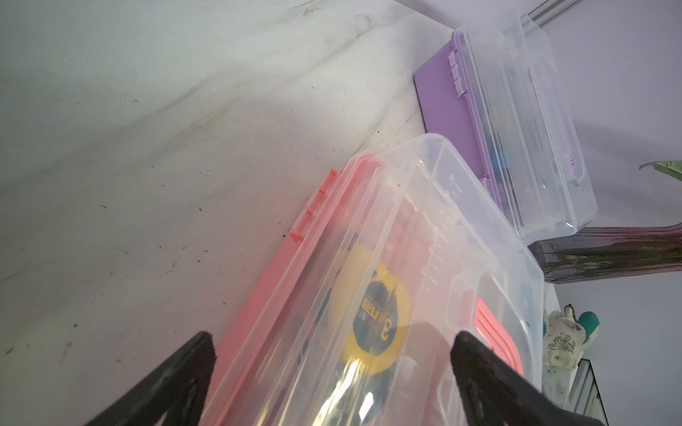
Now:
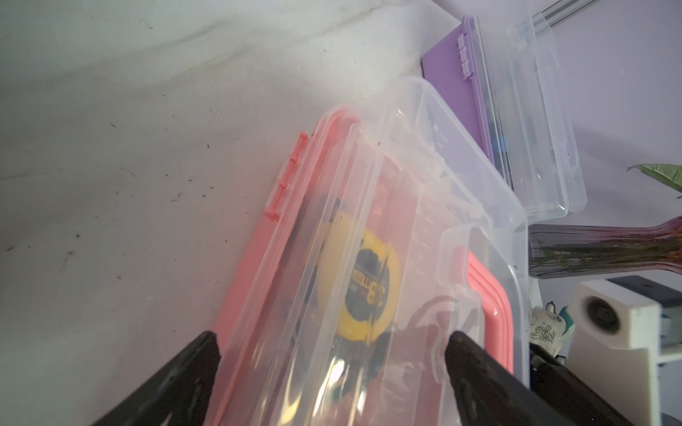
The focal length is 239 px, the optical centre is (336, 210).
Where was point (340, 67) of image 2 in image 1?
[330, 101]
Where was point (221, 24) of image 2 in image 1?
[206, 83]
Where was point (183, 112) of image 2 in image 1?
[173, 179]
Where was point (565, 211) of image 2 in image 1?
[574, 228]
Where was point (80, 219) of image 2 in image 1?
[77, 308]
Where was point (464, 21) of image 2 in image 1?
[454, 37]
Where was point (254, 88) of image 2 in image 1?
[243, 140]
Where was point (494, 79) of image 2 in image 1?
[489, 94]
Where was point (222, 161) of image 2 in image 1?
[216, 221]
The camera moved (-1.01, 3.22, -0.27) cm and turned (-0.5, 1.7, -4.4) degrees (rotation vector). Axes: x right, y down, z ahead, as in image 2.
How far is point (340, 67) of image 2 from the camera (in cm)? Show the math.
Same point in image 1: (330, 101)
Lens distortion: small, but non-square pixels can throw off triangulation
Depth ≈ 25.4 cm
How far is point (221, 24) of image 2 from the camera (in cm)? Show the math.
Same point in image 1: (206, 83)
Lens distortion: small, but non-square pixels can throw off triangulation
Depth ≈ 18.3 cm
